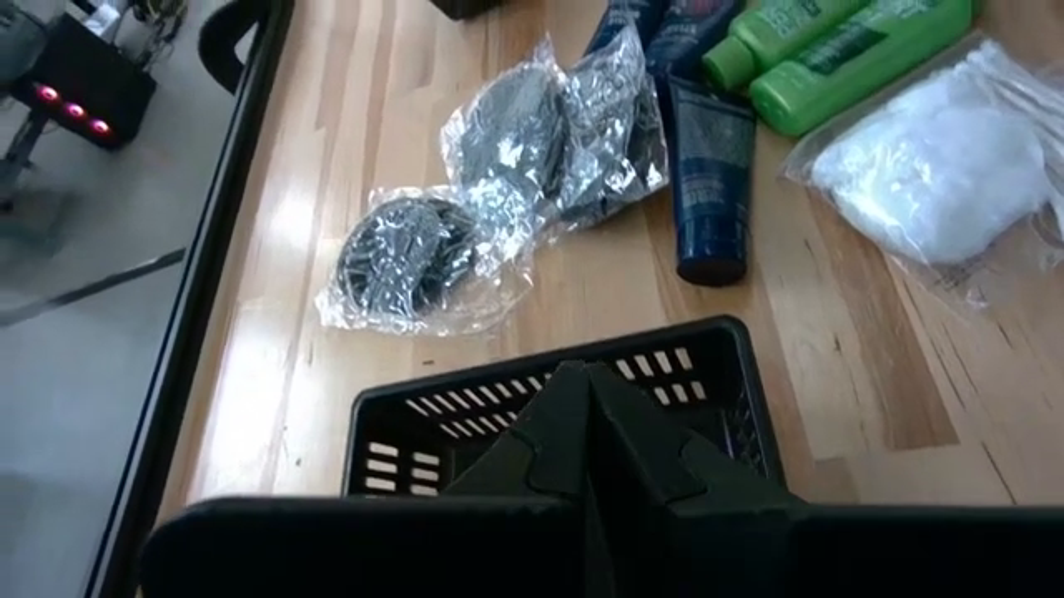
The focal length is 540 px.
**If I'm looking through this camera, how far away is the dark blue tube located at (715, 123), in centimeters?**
24.2 centimeters

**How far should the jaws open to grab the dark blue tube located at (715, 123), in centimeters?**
3.4 centimeters

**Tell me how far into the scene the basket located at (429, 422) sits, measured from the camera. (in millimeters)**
236 millimeters

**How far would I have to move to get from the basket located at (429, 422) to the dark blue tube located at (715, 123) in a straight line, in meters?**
0.185 meters

